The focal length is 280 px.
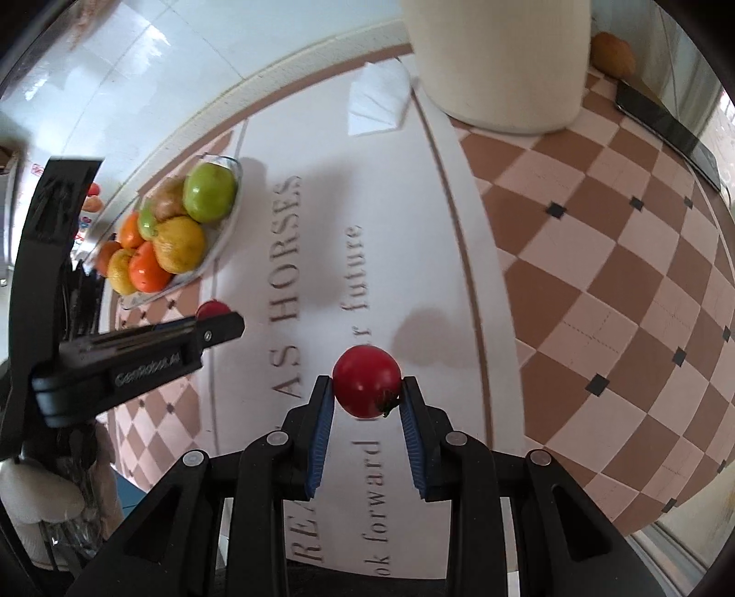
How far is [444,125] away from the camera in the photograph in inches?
7.89

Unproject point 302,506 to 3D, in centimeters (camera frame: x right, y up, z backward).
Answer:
(-4.8, -14.8, -17.6)

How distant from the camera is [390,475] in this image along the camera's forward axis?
6.37 inches

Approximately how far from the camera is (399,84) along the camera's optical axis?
206 mm

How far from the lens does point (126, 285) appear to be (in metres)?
0.263

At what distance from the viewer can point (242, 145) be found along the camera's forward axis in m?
0.297

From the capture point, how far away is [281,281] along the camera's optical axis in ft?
0.727

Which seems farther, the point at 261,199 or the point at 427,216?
the point at 261,199

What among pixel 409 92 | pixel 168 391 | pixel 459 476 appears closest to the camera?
pixel 459 476

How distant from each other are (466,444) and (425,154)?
0.694 feet

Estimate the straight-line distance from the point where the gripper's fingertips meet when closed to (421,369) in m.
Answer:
0.053

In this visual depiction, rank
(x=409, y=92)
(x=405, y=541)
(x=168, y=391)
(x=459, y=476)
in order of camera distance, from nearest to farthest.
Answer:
1. (x=459, y=476)
2. (x=405, y=541)
3. (x=409, y=92)
4. (x=168, y=391)

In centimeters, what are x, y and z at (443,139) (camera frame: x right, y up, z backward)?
(6.5, 14.4, -19.8)

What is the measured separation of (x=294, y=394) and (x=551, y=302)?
0.186m

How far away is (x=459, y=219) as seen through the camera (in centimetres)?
18.1

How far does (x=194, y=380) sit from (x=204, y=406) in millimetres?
29

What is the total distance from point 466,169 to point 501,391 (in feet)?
0.522

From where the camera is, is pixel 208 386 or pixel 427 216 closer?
pixel 427 216

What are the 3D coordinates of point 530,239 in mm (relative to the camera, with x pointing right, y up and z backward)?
(109, 48, -161)

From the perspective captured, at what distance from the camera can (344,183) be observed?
0.724 feet

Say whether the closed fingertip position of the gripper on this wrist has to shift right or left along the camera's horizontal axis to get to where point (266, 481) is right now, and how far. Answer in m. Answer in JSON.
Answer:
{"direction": "left", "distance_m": 0.024}

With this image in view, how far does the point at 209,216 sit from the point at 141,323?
207 mm

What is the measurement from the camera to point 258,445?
0.223ft

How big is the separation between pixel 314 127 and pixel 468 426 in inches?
12.13

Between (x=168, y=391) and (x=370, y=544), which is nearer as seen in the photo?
(x=370, y=544)

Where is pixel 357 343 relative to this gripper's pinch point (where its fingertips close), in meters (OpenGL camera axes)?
(-0.007, 0.016, -0.059)

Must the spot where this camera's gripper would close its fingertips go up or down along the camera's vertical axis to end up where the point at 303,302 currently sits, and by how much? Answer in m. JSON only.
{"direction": "up", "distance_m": 0.043}
